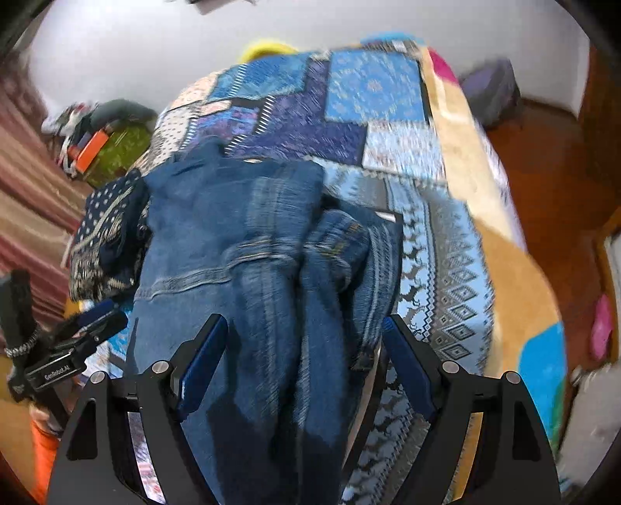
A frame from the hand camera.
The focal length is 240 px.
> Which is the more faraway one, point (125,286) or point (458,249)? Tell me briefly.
Farther: point (125,286)
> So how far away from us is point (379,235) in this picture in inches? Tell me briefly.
6.0 inches, roughly.
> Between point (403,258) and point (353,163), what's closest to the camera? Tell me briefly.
Point (403,258), by the look of it.
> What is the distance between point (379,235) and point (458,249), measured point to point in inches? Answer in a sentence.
My estimate is 2.7 inches.
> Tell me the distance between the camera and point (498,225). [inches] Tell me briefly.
About 9.4 inches from the camera.
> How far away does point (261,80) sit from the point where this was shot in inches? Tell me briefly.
Maybe 17.3 inches.
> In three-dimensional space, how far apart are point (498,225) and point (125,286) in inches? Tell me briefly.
Roughly 21.3 inches.
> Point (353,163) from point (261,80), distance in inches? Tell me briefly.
Roughly 13.7 inches.
